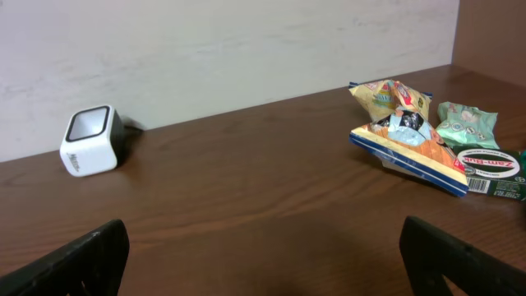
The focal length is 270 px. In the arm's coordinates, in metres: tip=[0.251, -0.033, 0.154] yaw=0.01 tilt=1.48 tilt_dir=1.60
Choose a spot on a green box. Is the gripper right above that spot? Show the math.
Green box: pixel (491, 164)
Going straight down, the gripper lands: below the picture
Error right in the picture ~ 0.240 m
Error up in the picture ~ 0.188 m
Picture right, in the arm's axes = (cos(yaw), sin(yaw)) = (cos(0.01), sin(0.01)) = (1.000, 0.010)
Picture up, in the arm's axes = (-sin(yaw), cos(yaw)) = (-0.010, 1.000)
Move = error right * picture right + error up * picture up = 0.240 * (1.000, 0.010) + 0.188 * (-0.010, 1.000) = (0.238, 0.190) m
Target = tip + move = (0.251, -0.033) + (0.238, 0.190) = (0.489, 0.157) m
Length of the move = sqrt(0.238**2 + 0.190**2) = 0.305 m
Lined up (within 0.02 m)? 0.305 >= 0.02, so no
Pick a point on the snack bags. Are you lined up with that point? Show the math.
Snack bags: pixel (408, 135)
Going straight down, the gripper lands: below the picture
Error right in the picture ~ 0.149 m
Error up in the picture ~ 0.198 m
Picture right, in the arm's axes = (cos(yaw), sin(yaw)) = (cos(0.01), sin(0.01)) = (1.000, 0.010)
Picture up, in the arm's axes = (-sin(yaw), cos(yaw)) = (-0.010, 1.000)
Move = error right * picture right + error up * picture up = 0.149 * (1.000, 0.010) + 0.198 * (-0.010, 1.000) = (0.147, 0.199) m
Target = tip + move = (0.251, -0.033) + (0.147, 0.199) = (0.398, 0.166) m
Length of the move = sqrt(0.147**2 + 0.199**2) = 0.247 m
Lined up (within 0.02 m)? 0.247 >= 0.02, so no
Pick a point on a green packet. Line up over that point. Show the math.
Green packet: pixel (465, 123)
Going straight down, the gripper lands: below the picture
Error right in the picture ~ 0.263 m
Error up in the picture ~ 0.270 m
Picture right, in the arm's axes = (cos(yaw), sin(yaw)) = (cos(0.01), sin(0.01)) = (1.000, 0.010)
Picture up, in the arm's axes = (-sin(yaw), cos(yaw)) = (-0.010, 1.000)
Move = error right * picture right + error up * picture up = 0.263 * (1.000, 0.010) + 0.270 * (-0.010, 1.000) = (0.260, 0.273) m
Target = tip + move = (0.251, -0.033) + (0.260, 0.273) = (0.511, 0.240) m
Length of the move = sqrt(0.260**2 + 0.273**2) = 0.377 m
Already lined up (within 0.02 m)? 0.377 >= 0.02, so no
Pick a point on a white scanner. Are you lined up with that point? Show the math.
White scanner: pixel (90, 141)
Going straight down, the gripper lands: below the picture
Error right in the picture ~ -0.301 m
Error up in the picture ~ 0.318 m
Picture right, in the arm's axes = (cos(yaw), sin(yaw)) = (cos(0.01), sin(0.01)) = (1.000, 0.010)
Picture up, in the arm's axes = (-sin(yaw), cos(yaw)) = (-0.010, 1.000)
Move = error right * picture right + error up * picture up = -0.301 * (1.000, 0.010) + 0.318 * (-0.010, 1.000) = (-0.304, 0.315) m
Target = tip + move = (0.251, -0.033) + (-0.304, 0.315) = (-0.053, 0.282) m
Length of the move = sqrt((-0.304)**2 + 0.315**2) = 0.438 m
Lined up (within 0.02 m)? 0.438 >= 0.02, so no
